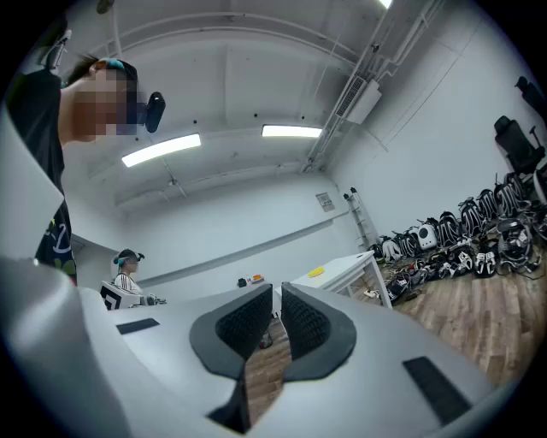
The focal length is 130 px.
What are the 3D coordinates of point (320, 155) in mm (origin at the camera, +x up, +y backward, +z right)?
(1872, -3520, 1412)

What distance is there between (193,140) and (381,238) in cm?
442.1

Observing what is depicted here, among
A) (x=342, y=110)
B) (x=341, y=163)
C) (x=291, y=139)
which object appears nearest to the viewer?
(x=342, y=110)

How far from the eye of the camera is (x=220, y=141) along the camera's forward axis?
7.172 ft

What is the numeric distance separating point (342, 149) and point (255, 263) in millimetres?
3764

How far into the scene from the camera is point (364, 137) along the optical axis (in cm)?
247.2

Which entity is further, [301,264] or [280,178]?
[280,178]

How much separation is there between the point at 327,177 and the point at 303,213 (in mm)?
1762

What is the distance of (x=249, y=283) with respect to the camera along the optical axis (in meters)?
2.201

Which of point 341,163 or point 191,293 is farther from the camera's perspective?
point 341,163

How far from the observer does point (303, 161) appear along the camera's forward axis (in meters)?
3.294

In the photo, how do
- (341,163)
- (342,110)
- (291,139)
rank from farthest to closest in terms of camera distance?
(341,163) → (291,139) → (342,110)

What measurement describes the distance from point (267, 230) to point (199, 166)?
80.58 inches

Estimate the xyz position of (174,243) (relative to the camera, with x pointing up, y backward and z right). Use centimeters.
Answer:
(-51.8, -223.2, -200.9)

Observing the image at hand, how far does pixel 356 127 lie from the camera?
2.527 meters

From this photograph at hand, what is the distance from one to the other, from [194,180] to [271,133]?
1.792 meters

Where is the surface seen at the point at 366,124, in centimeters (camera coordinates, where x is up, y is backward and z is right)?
(223.1, -229.3, 220.9)

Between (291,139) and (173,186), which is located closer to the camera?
(173,186)

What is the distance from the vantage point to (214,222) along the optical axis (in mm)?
2598

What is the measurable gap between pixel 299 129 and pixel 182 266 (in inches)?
132.30

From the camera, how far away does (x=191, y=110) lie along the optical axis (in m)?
1.489

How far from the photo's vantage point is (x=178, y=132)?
1.683 m

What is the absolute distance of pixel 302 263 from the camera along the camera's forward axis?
9.048ft
